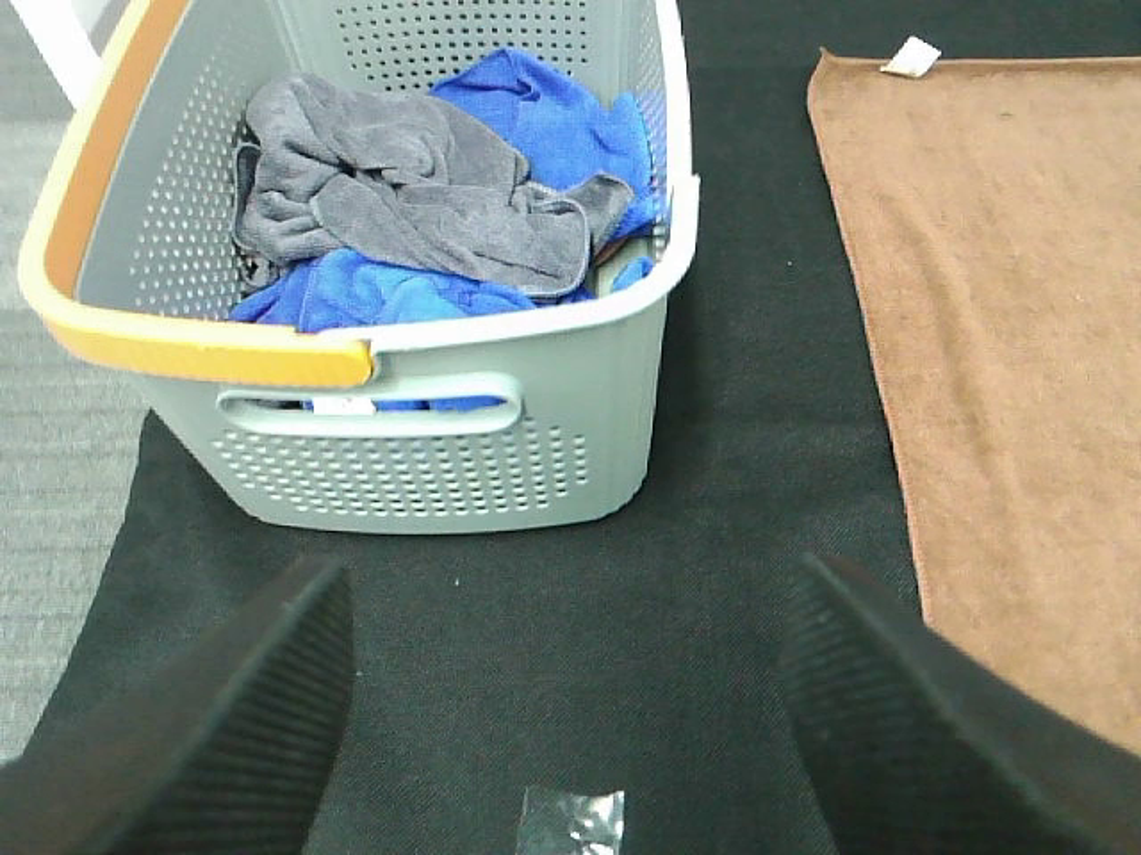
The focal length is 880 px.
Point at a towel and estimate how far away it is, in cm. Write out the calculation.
Pixel: (394, 177)
Edges: (258, 165), (626, 210)
Size in pixels = √((626 − 258)² + (210 − 165)²) = 371 px
Actual size ≈ 21.6 cm
Depth = focal length × actual size ÷ size in pixels = 880 × 21.6 ÷ 371 = 51.2 cm
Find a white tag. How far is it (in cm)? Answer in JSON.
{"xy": [917, 54], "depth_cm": 65.6}
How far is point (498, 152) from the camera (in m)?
0.54
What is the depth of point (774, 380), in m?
0.52
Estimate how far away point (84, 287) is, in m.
0.37
